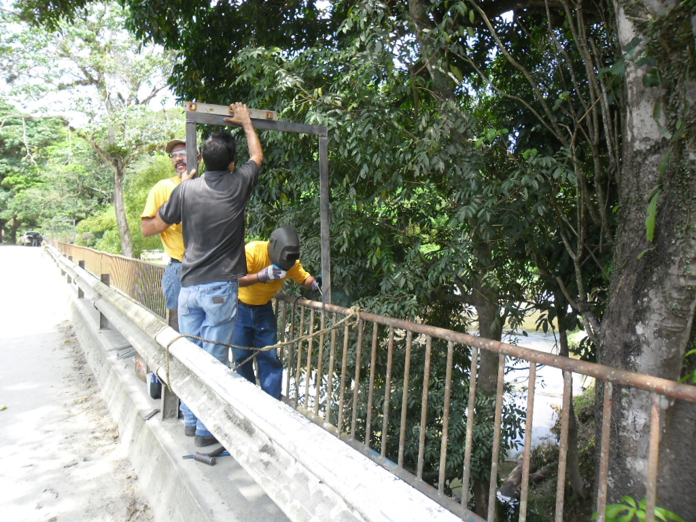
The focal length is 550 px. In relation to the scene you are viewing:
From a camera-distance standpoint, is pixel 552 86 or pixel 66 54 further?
pixel 66 54

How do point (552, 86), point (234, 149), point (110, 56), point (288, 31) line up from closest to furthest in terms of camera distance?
point (234, 149) < point (552, 86) < point (288, 31) < point (110, 56)

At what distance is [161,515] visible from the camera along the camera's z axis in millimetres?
3000

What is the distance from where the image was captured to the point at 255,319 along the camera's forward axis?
180 inches

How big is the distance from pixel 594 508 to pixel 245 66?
5.20 metres

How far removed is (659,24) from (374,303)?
10.7 ft

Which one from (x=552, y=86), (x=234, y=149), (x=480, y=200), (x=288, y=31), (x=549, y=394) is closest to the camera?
(x=234, y=149)

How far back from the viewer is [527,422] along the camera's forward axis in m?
2.63

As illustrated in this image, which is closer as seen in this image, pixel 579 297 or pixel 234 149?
pixel 234 149

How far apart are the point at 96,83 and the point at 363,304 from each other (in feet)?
80.7

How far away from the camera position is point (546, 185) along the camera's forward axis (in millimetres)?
4730

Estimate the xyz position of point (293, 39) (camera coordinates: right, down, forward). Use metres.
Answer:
(-0.78, -3.16, 7.86)

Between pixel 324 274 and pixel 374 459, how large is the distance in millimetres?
1491

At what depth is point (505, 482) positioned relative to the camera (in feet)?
29.5

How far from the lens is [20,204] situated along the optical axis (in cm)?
5122

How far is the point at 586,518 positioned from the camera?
7.03 metres

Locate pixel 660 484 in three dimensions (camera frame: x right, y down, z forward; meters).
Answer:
(1.92, 1.37, 3.37)

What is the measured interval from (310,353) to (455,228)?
1.98 meters

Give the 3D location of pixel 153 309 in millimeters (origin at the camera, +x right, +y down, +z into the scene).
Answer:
(-2554, 637, 7211)

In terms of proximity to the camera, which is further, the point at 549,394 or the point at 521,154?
the point at 549,394

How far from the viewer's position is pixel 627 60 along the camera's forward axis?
353 centimetres

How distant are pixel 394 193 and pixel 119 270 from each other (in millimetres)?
5930

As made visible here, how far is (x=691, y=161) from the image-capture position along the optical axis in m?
3.17
